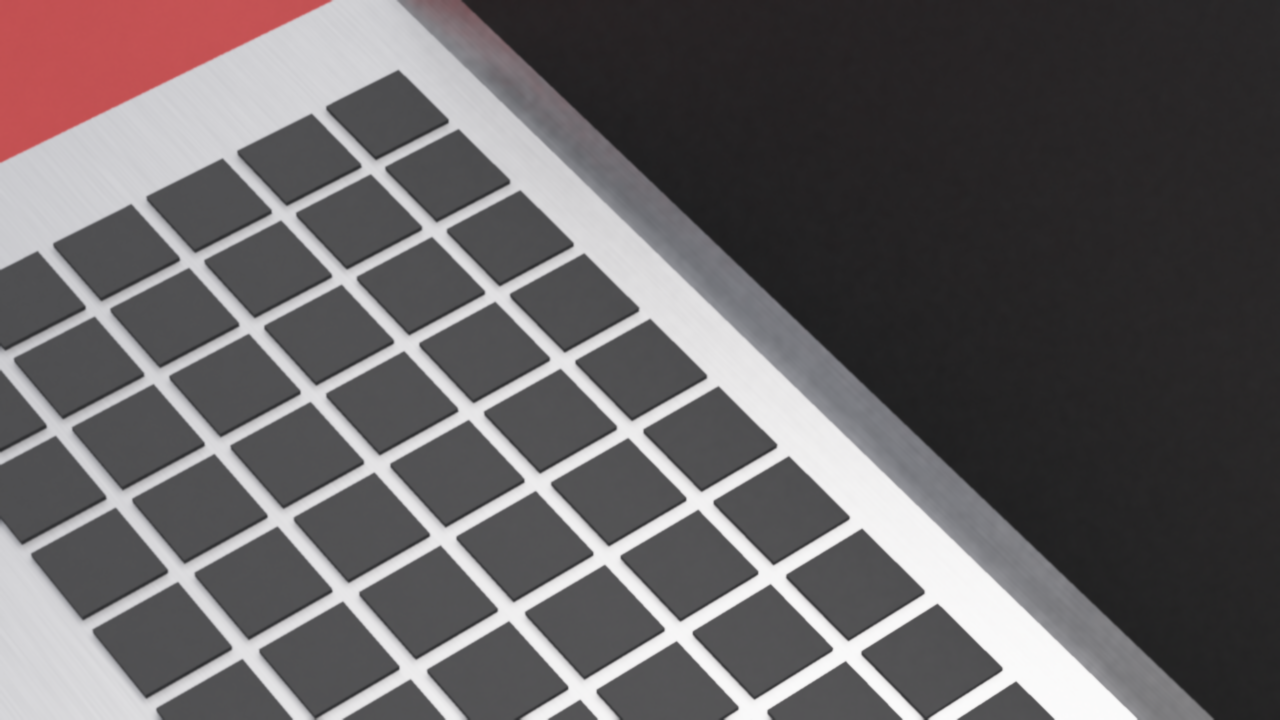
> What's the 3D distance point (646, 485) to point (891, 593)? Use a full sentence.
Measured point to point, point (646, 485) and point (891, 593) are 0.045m apart.
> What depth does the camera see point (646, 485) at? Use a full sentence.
In this image, the depth of point (646, 485) is roughly 0.568m.
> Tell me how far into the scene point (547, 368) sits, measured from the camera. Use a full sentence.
Looking through the camera, point (547, 368) is about 0.586m away.
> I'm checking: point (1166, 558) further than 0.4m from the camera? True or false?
True
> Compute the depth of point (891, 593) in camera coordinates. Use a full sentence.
The camera depth at point (891, 593) is 0.554m.
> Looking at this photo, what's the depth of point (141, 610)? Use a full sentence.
The distance from the camera to point (141, 610) comes out to 0.550m.
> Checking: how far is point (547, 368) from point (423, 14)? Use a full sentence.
The straight-line distance between point (547, 368) and point (423, 14) is 0.089m.
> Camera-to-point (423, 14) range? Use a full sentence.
In camera coordinates, point (423, 14) has a depth of 0.641m.
